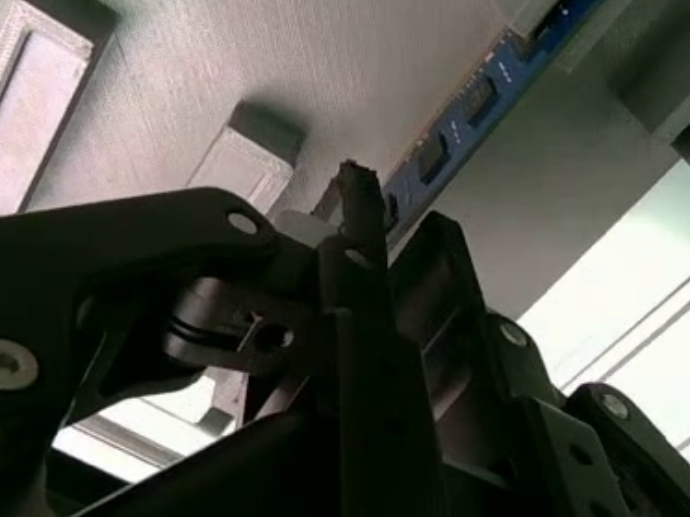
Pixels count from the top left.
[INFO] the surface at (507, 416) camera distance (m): 0.103
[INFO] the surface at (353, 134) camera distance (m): 0.167
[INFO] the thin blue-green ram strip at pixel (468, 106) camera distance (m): 0.147
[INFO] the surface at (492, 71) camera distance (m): 0.147
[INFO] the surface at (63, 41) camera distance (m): 0.147
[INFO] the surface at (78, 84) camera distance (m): 0.154
